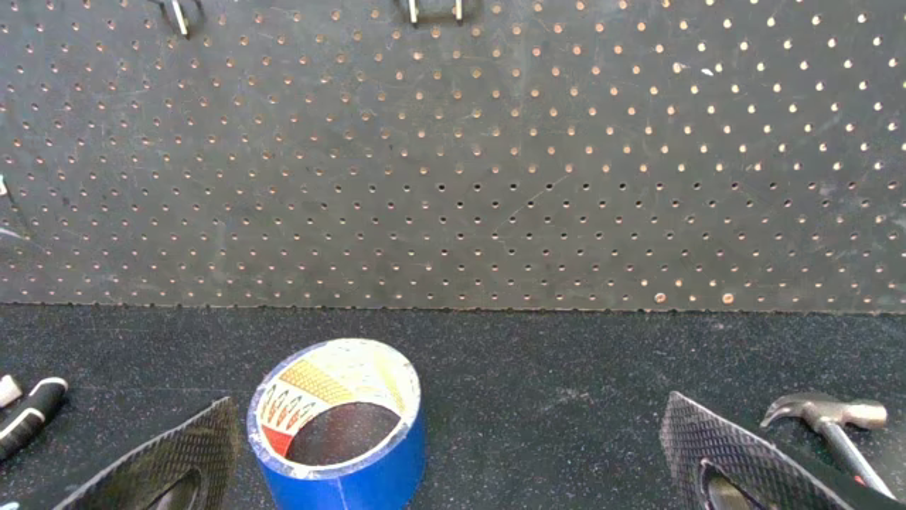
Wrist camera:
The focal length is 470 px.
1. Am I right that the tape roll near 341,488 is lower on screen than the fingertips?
yes
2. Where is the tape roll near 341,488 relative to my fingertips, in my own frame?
4.9 centimeters to the left, then 11.2 centimeters down, then 5.8 centimeters forward
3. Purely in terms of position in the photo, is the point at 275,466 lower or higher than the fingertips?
lower
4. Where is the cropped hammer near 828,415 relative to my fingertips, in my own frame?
21.5 centimeters to the right, then 13.1 centimeters down, then 12.1 centimeters forward
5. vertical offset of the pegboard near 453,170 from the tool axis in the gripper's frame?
2.7 centimeters down
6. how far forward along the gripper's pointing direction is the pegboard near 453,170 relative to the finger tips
24.8 centimeters
